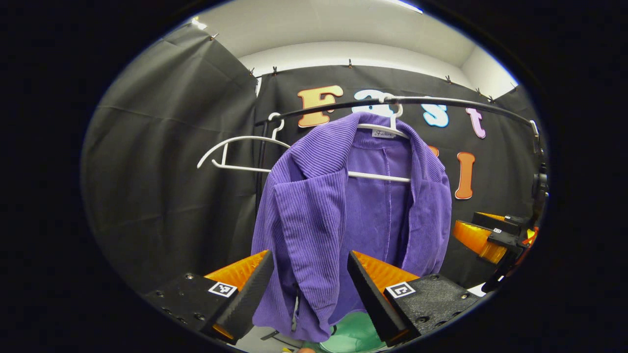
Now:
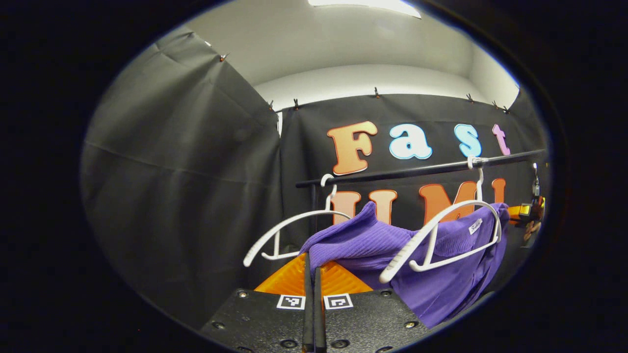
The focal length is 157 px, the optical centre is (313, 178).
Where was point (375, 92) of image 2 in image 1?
[348, 63]
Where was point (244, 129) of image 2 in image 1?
[223, 90]
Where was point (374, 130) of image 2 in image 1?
[340, 93]
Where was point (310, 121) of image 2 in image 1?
[284, 84]
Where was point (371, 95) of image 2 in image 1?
[344, 65]
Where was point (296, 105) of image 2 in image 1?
[275, 71]
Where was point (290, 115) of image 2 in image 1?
[268, 80]
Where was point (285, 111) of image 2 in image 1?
[264, 76]
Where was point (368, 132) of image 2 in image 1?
[334, 94]
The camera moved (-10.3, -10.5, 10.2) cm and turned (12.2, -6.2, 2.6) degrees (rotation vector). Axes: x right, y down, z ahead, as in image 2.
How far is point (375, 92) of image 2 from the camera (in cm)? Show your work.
In image 1: (348, 63)
Lens distortion: too large to triangulate
Estimated depth: about 84.6 cm
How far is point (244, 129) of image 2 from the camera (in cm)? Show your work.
In image 1: (223, 90)
Lens distortion: too large to triangulate
Estimated depth: about 62.6 cm
